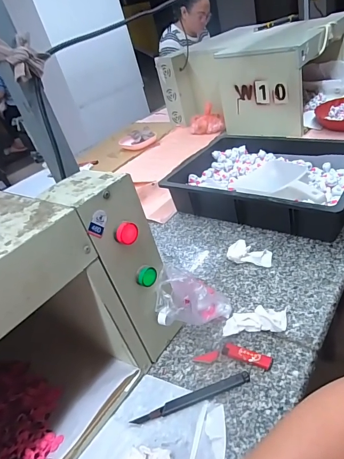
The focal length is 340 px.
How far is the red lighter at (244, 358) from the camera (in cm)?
48.8
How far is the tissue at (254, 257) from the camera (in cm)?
67.6
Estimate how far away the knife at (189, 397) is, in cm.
45.1
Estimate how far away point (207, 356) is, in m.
0.500
